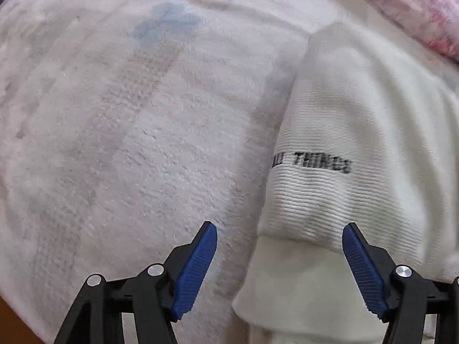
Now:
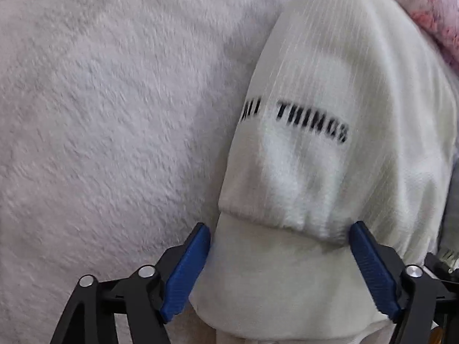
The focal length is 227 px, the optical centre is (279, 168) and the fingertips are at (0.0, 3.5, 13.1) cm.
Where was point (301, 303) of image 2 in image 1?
[318, 304]
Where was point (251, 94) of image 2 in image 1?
[277, 150]
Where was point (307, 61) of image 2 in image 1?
[312, 116]
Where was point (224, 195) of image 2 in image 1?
[259, 223]
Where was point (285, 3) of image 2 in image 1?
[299, 68]
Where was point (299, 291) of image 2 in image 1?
[317, 293]
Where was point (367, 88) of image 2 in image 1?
[363, 128]
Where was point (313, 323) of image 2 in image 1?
[330, 322]
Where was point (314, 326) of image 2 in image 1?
[331, 325]
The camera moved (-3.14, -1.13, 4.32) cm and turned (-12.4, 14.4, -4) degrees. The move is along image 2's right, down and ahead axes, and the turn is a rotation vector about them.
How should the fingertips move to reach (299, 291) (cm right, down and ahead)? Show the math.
In image 1: (317, 293)
Lens distortion: too large to triangulate
Depth by eye: about 11.3 cm
Right of the camera: about 1.1 cm
Down from the camera: about 6.8 cm
From the fingertips = (right, down, depth) - fingertips = (1.1, 6.8, 11.3) - (0.0, 3.5, 13.1) = (1.1, 3.3, -1.8) cm
Between the fingers? no
